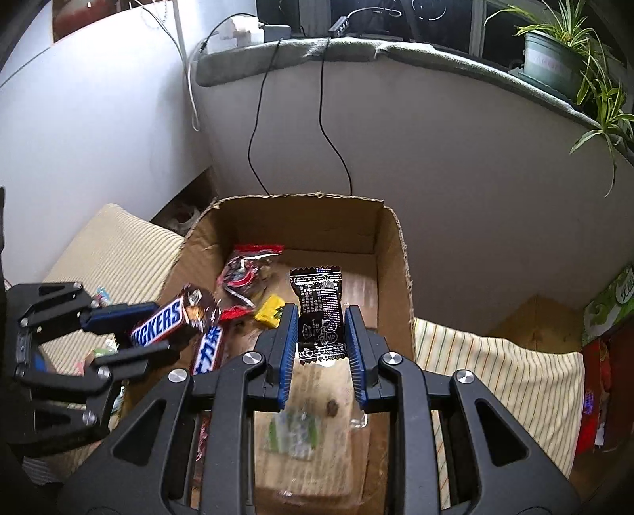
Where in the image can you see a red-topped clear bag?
[246,269]

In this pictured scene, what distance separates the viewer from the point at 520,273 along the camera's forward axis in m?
0.426

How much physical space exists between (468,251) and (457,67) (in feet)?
1.229

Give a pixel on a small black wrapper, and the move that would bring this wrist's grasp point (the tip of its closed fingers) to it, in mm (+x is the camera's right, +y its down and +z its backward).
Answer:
[319, 313], offset (-1, -5, 9)

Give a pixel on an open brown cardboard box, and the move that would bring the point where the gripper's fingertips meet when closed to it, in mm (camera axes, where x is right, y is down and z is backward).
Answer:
[301,214], offset (-17, -69, -90)

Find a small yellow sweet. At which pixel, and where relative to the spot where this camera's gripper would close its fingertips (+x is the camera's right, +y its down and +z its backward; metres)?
(270, 311), offset (-0.041, 0.014, -0.067)

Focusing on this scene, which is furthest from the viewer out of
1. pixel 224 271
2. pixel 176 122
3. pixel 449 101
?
pixel 176 122

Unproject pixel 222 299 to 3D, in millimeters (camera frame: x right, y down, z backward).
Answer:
(-81, 41, -190)

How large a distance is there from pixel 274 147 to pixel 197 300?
0.433 metres

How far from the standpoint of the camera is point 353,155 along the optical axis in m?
0.431

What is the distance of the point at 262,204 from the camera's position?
21.8 cm

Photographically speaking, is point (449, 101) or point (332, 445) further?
point (449, 101)

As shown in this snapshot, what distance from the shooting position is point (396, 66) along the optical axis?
0.278 metres

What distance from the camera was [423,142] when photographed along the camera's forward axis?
13.87 inches

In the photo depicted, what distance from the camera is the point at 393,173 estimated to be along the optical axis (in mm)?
425

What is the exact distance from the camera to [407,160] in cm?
39.2

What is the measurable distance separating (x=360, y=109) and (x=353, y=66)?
7.8 cm

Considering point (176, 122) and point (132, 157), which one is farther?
point (176, 122)

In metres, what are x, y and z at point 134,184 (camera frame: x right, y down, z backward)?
(-0.424, -0.151, -0.431)

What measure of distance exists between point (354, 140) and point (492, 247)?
14.20 inches

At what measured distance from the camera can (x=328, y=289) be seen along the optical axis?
12.6cm
